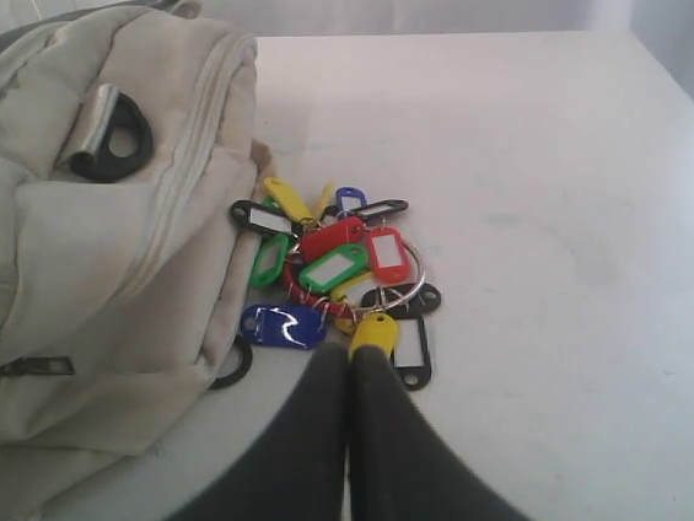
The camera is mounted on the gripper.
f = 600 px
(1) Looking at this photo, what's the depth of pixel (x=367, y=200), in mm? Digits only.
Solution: 434
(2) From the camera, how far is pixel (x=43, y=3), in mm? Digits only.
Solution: 764
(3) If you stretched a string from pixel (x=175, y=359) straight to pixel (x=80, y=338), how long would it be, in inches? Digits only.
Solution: 1.6
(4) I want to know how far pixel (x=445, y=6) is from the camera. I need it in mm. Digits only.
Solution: 714
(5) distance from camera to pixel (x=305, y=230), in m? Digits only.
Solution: 0.383
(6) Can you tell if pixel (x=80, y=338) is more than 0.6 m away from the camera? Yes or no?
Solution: no
